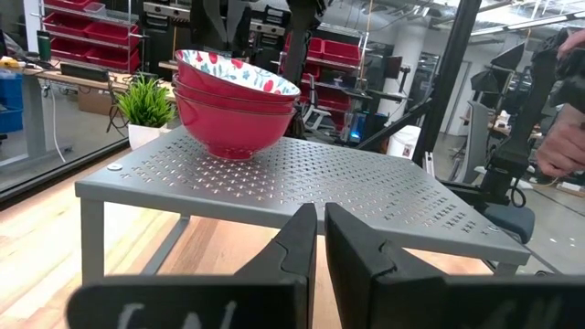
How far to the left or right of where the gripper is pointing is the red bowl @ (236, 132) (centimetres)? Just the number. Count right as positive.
-6.0
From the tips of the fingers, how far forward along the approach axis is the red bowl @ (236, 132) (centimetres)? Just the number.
14.8
